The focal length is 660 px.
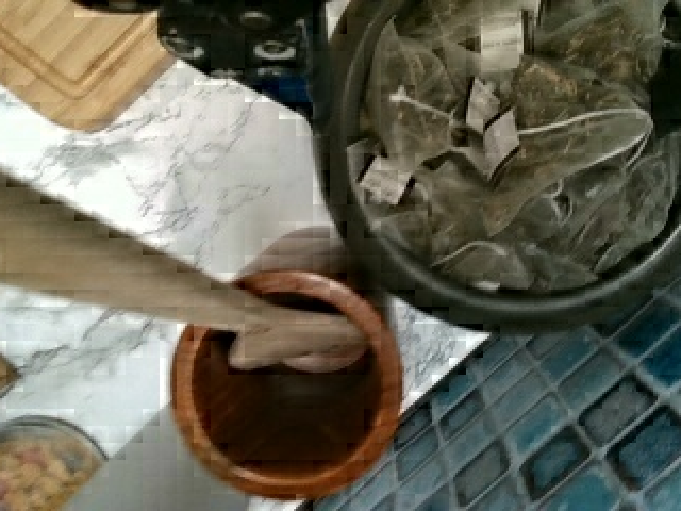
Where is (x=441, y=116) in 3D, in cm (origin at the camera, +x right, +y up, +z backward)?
(3.6, 5.0, -23.4)

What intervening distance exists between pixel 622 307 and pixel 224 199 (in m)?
0.232

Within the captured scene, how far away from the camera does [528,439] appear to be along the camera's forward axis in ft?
0.979

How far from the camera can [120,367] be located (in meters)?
0.408

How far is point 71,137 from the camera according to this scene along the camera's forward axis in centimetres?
38.8

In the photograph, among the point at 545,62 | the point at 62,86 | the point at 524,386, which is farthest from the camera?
the point at 62,86

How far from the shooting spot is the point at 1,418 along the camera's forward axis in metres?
0.414

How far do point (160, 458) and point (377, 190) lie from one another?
0.591 ft

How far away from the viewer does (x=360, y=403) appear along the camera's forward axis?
0.976ft

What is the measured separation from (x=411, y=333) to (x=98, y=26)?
24.6 centimetres

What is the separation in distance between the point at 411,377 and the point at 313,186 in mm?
131

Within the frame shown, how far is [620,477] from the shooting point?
23.4cm

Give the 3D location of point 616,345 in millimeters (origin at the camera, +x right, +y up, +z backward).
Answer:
(127, -42, -299)

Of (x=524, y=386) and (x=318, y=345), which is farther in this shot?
(x=524, y=386)

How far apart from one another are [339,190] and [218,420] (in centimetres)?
10.8

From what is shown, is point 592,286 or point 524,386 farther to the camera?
point 524,386

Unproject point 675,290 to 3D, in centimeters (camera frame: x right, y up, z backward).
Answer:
(15.3, -1.6, -29.5)

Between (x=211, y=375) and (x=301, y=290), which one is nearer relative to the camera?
(x=301, y=290)

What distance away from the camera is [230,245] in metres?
0.392

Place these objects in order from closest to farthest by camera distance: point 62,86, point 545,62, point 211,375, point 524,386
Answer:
point 545,62 → point 211,375 → point 524,386 → point 62,86

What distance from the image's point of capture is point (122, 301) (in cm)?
15.5

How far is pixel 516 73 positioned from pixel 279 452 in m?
0.176

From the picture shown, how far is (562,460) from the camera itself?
267 mm
